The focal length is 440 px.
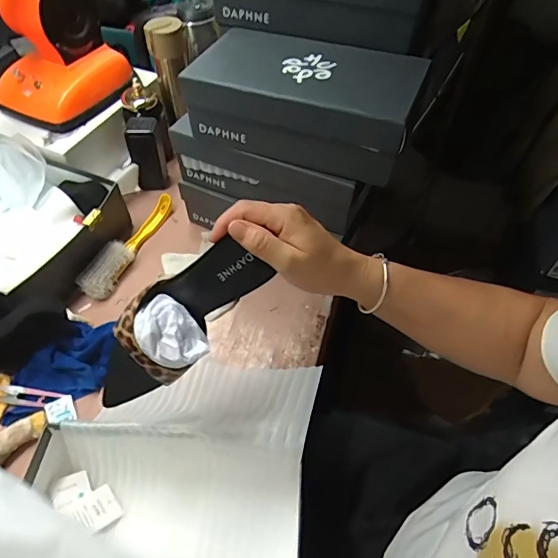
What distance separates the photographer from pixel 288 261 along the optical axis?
35.2cm

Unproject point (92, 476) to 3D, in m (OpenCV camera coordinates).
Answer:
(-0.225, 0.238, 0.530)

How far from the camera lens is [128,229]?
79.1 cm

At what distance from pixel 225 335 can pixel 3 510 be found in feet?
1.335

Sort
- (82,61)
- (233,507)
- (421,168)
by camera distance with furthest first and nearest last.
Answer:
1. (421,168)
2. (82,61)
3. (233,507)

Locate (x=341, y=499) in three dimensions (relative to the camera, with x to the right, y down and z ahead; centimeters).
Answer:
(7.3, 25.7, 51.2)

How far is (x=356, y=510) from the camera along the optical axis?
1.655ft

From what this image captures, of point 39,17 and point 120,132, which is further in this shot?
point 120,132

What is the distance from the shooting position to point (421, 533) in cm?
44.0

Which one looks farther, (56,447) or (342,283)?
(56,447)

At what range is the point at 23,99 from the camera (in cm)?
78.2

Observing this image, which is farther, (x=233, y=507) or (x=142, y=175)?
(x=142, y=175)

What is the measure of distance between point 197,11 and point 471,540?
92.7 centimetres

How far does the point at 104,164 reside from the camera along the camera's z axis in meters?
0.880

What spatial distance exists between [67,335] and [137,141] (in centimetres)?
35.1

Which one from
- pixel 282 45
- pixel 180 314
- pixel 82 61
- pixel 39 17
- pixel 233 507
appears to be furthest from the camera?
pixel 82 61

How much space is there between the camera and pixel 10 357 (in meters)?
0.613

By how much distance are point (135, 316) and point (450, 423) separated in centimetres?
92.5

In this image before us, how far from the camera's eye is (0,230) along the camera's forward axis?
2.341ft

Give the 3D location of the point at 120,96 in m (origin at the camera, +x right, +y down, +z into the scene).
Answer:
(-0.289, -0.333, 0.804)

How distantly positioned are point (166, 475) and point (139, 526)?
0.060 m

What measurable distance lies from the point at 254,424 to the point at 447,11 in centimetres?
78.5

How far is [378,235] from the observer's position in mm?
1102
